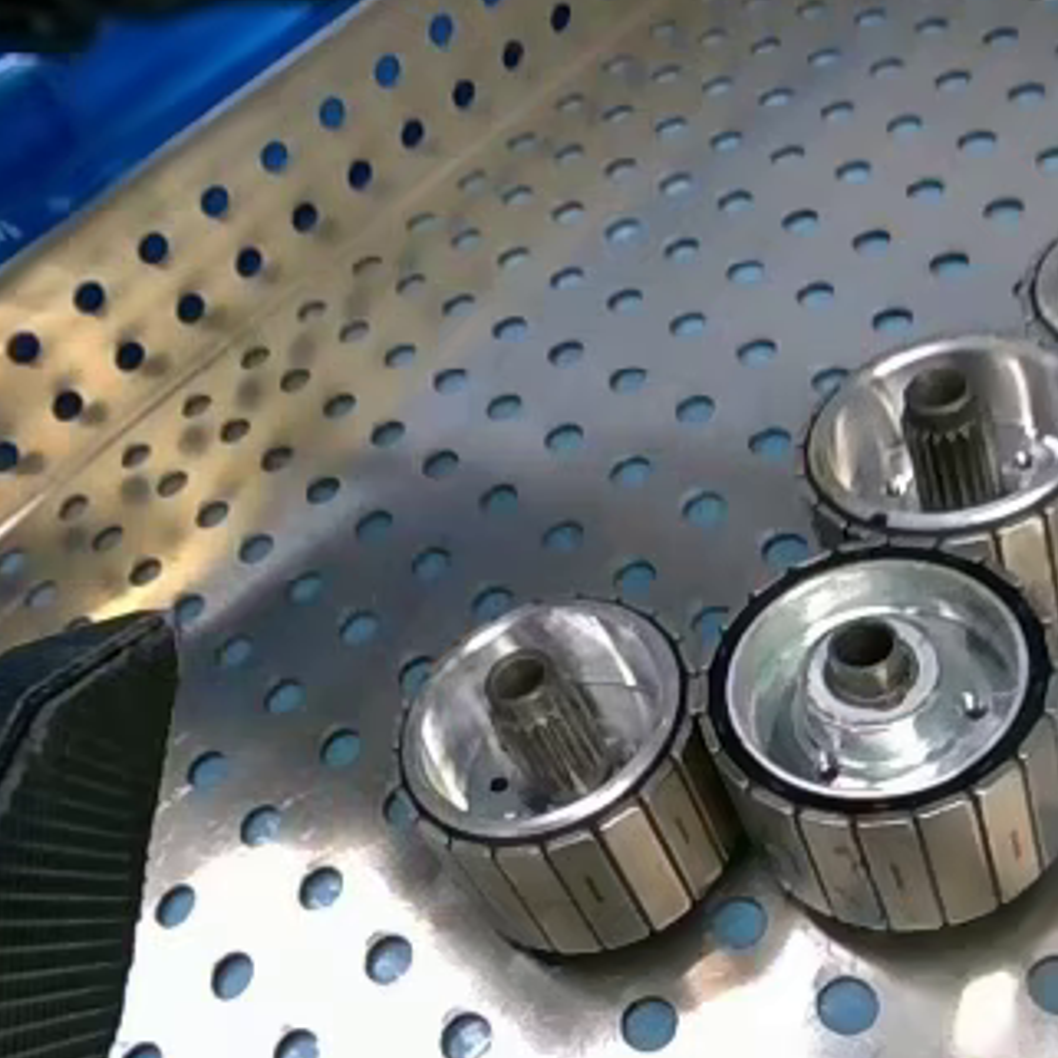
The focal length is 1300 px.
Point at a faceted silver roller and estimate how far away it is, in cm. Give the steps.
Position in the image: (561, 782)
Edge pixels: (510, 614), (613, 944)
Size in the image = √((613 - 510)² + (944 - 614)²) = 346 px
Physical size ≈ 3.9 cm
Depth = focal length · physical size / size in the image = 1300 · 3.9 / 346 = 14.7 cm
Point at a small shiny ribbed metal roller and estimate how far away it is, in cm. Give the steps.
Position in the image: (891, 739)
Edge pixels: (830, 557), (962, 920)
Size in the image = √((962 - 830)² + (920 - 557)²) = 386 px
Physical size ≈ 4.0 cm
Depth = focal length · physical size / size in the image = 1300 · 4.0 / 386 = 13.5 cm
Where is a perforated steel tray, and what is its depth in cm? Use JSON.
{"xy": [472, 327], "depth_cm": 23.5}
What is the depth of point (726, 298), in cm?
21.8
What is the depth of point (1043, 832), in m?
0.131
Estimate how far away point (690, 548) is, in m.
0.185
